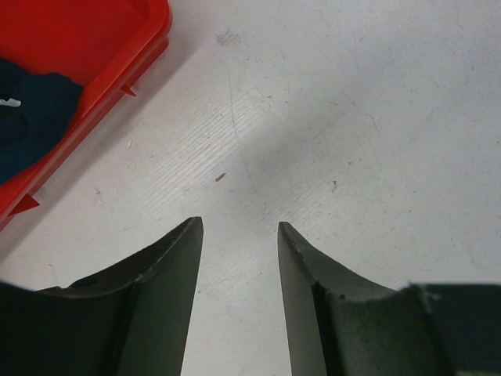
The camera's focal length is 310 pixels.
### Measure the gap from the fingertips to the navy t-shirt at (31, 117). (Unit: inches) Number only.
6.2

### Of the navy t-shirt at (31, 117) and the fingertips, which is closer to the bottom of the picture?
the fingertips

